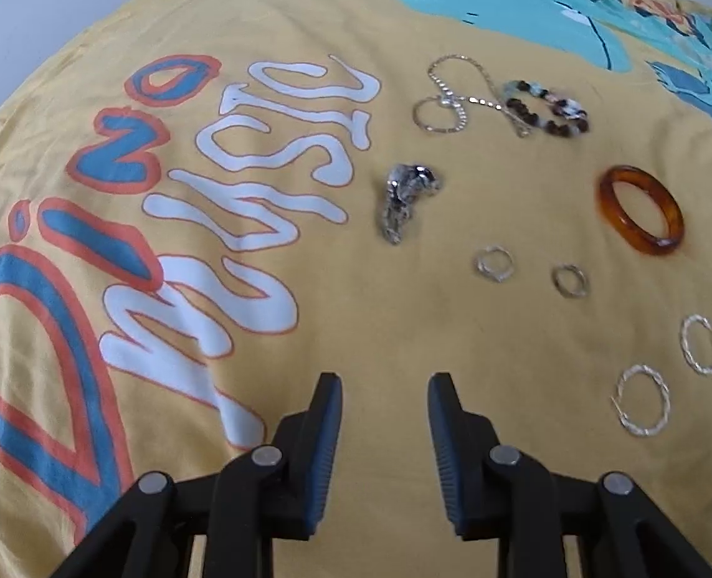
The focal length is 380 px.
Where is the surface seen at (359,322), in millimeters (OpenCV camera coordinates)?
(1, 15, 171)

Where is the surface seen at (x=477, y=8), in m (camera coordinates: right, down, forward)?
(0.141, -0.343, 0.357)

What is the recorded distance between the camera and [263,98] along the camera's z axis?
251 mm

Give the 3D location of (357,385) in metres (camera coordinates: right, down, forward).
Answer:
(0.000, 0.040, 0.157)

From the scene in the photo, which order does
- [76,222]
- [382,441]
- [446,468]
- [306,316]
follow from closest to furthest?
[446,468]
[382,441]
[306,316]
[76,222]

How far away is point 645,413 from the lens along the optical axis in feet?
0.482

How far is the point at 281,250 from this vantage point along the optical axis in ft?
0.608

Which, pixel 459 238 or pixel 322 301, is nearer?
pixel 322 301

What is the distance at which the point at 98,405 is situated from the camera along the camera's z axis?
0.145 meters

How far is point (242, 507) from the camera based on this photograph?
0.063m

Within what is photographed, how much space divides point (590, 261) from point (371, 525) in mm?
181

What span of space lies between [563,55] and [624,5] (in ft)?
1.584

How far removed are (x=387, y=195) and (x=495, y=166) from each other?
0.078 m

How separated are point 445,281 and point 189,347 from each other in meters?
0.124

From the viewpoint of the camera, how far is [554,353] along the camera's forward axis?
0.165 metres

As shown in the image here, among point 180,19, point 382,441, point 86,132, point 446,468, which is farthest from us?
point 180,19

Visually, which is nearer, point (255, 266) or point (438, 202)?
point (255, 266)

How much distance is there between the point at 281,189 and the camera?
0.207 m

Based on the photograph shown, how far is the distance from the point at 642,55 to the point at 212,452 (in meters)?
0.629

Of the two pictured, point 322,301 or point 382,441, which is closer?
point 382,441

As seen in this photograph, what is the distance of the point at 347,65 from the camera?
0.906 ft

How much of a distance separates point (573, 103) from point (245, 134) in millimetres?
258

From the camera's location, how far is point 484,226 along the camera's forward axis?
203mm
